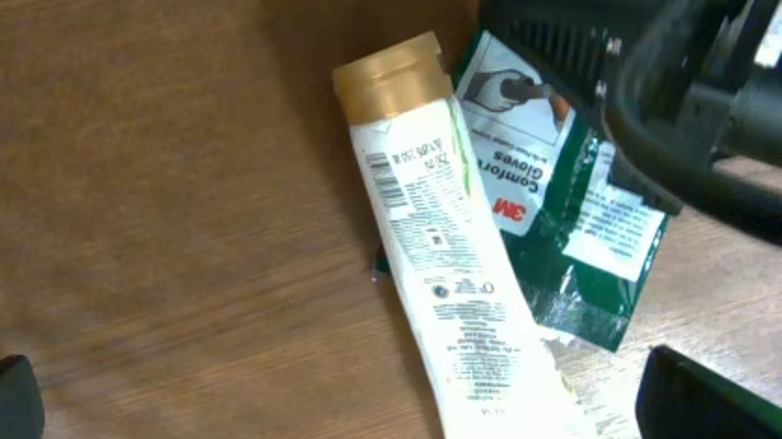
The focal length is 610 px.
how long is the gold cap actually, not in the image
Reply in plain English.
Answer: Tip to tip, the gold cap measures about 4.2cm.
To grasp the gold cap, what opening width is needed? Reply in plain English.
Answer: Measured across, the gold cap comes to 2.5cm.
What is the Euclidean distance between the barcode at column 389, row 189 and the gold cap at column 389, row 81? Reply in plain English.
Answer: Going straight from the barcode at column 389, row 189 to the gold cap at column 389, row 81 covers 4.4cm.
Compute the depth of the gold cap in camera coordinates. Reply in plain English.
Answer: The camera is separated from the gold cap by 24.1cm.
